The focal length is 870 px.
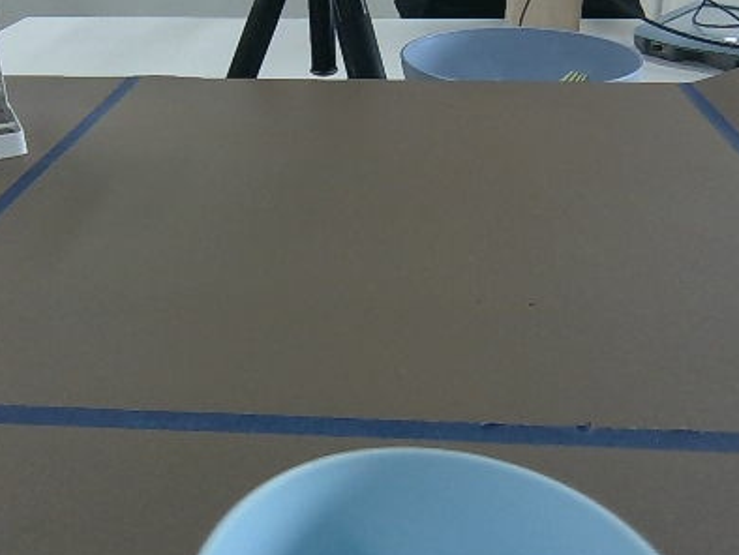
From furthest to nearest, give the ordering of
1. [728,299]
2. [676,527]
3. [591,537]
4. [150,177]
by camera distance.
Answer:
1. [150,177]
2. [728,299]
3. [676,527]
4. [591,537]

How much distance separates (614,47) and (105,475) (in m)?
0.623

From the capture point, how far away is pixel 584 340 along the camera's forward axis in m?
0.335

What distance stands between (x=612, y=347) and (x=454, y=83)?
1.125 ft

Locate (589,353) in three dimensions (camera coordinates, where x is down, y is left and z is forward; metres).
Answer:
(0.028, -0.081, 0.326)

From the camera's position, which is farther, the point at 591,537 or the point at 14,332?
the point at 14,332

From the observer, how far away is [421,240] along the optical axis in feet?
1.338

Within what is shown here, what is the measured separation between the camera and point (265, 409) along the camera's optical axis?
0.971 ft

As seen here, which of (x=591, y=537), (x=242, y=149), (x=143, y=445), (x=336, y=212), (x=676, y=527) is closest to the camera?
(x=591, y=537)

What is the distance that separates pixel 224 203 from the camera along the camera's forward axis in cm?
44.4

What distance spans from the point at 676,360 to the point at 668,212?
5.26 inches

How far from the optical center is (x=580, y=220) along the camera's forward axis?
0.426 metres

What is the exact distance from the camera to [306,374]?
31.4 cm

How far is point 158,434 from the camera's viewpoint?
0.934ft

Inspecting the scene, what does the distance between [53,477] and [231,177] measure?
239 millimetres

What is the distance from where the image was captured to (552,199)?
1.471ft

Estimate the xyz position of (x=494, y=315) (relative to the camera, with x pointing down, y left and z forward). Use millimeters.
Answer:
(15, -50, 349)

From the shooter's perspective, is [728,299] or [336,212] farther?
[336,212]

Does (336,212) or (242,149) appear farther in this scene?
(242,149)

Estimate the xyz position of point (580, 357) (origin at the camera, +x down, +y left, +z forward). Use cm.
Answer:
(2.9, -7.8, 32.4)

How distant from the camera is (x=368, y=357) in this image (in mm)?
324

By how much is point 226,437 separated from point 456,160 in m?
0.262

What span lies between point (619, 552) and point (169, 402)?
176 millimetres
